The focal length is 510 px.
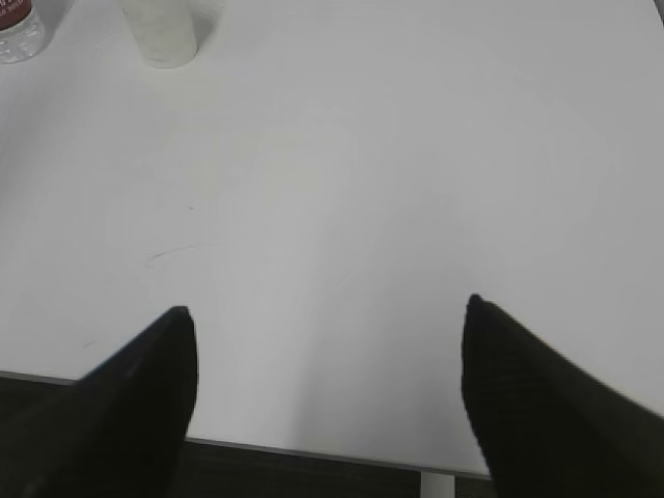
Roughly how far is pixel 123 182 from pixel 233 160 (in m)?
0.089

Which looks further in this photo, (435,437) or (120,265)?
(120,265)

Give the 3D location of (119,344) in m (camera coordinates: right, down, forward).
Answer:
(-0.142, 0.076, 0.339)

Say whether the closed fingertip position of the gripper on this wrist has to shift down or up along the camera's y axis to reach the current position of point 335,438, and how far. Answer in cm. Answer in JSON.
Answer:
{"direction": "down", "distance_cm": 10.2}

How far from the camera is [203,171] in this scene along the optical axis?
420 mm

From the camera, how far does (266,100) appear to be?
0.467 m

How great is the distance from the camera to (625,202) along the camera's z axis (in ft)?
1.368

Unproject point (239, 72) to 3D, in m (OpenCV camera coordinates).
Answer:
(-0.091, -0.150, 0.486)

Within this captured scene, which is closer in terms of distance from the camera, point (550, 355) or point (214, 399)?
point (550, 355)

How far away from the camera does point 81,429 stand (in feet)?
0.234

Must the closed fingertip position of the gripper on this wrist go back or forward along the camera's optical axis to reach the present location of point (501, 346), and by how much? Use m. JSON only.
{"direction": "back", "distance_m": 0.023}

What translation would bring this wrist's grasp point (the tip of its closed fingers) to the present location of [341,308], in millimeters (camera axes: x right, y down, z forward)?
(6, 30, 238)

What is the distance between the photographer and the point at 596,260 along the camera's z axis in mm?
387

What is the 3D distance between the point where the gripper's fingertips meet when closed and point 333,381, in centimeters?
22.3

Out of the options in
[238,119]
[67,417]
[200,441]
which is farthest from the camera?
[238,119]

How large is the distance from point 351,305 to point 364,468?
104 mm

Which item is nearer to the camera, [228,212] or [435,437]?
[435,437]

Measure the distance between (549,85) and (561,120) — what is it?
0.047 m

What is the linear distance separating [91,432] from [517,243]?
0.367 m

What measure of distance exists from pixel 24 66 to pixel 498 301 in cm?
46.9

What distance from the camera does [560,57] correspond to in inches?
20.21

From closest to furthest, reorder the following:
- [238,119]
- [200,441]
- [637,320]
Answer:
[200,441] < [637,320] < [238,119]

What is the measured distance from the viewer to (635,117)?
47.1 cm

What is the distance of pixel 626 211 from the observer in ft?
1.354

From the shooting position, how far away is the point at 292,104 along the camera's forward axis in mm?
466

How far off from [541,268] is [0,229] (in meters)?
0.404

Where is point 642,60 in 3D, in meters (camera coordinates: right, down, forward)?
(0.310, -0.170, 0.515)
